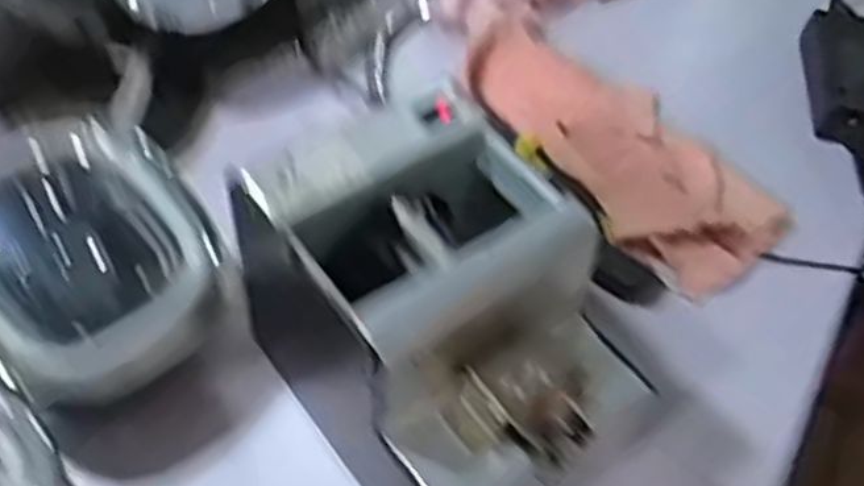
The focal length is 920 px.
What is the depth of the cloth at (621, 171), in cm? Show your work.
Endpoints: (478, 34), (752, 268)
Actual span: about 24.7 cm
Span in the image = sqrt((752 - 478)^2 + (268 - 34)^2) = 360 px
Distance from the camera = focal length * actual span / span in the image = 920 * 24.7 / 360 = 63.1 cm
